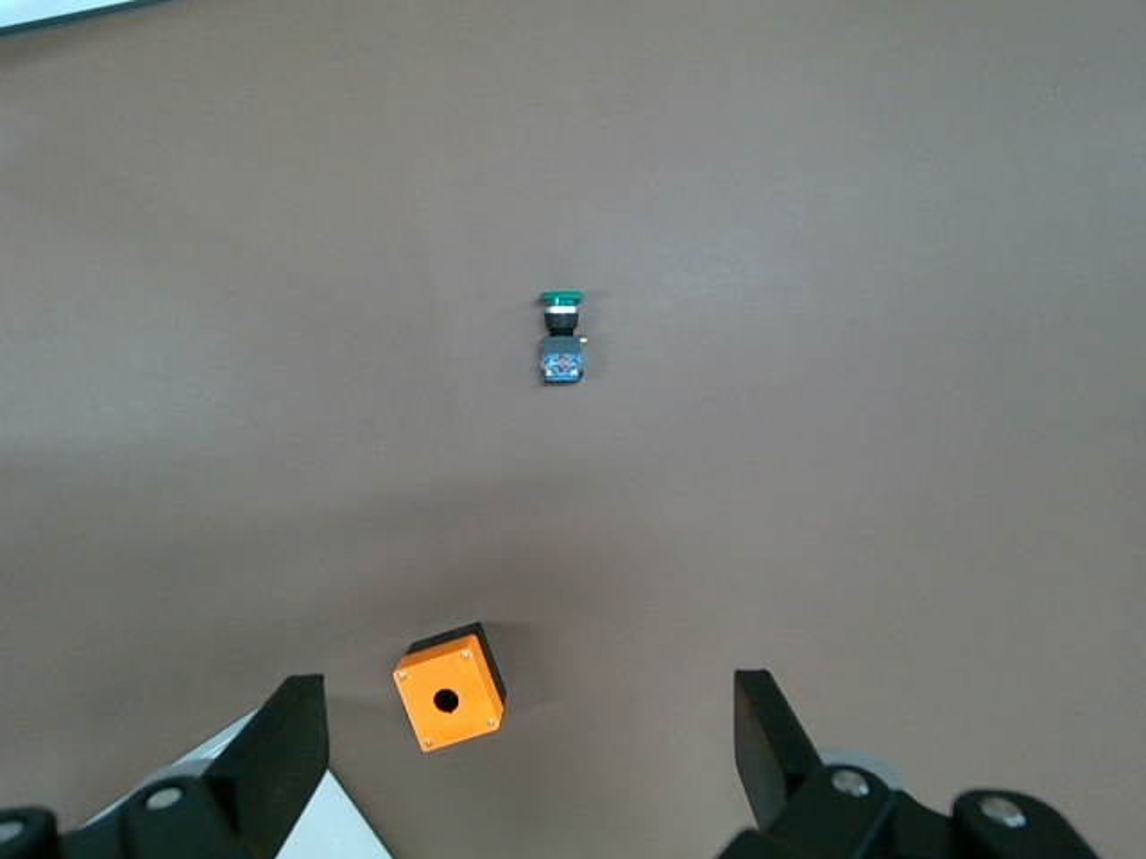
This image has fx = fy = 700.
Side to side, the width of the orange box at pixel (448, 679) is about 8.6 centimeters.
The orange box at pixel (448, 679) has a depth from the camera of 59.6 centimeters.
